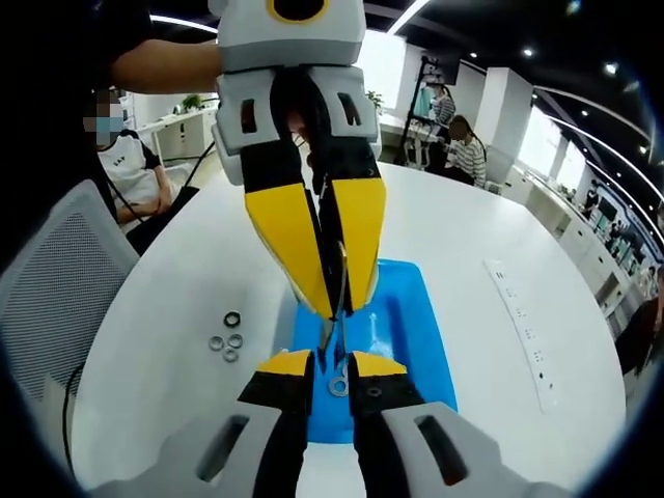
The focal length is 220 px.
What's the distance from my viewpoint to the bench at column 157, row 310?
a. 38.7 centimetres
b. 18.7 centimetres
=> b
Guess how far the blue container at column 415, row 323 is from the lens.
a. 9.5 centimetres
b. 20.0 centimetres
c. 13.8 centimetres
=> b
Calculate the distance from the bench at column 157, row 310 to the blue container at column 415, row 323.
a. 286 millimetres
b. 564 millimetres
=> a
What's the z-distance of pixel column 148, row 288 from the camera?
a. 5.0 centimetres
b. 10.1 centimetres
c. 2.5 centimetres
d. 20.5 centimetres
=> d
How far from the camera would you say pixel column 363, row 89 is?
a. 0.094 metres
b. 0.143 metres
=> a
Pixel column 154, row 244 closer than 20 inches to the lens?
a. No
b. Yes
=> b
